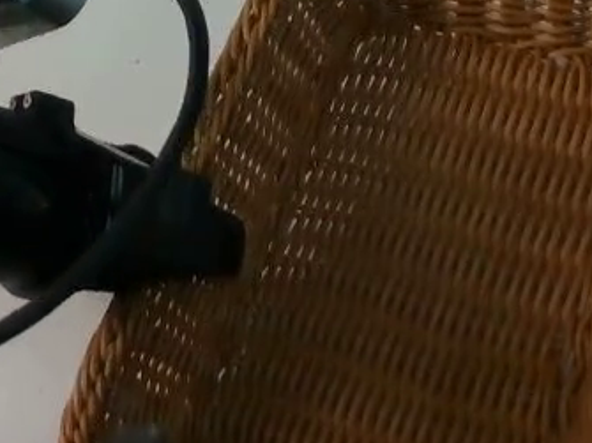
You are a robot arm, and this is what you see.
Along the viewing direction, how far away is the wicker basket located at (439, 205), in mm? 501 mm
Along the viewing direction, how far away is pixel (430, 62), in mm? 544 mm
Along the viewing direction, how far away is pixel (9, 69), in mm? 558 mm
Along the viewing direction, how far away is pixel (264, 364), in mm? 465 mm
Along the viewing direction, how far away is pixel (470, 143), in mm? 518 mm
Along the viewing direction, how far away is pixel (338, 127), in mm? 527 mm
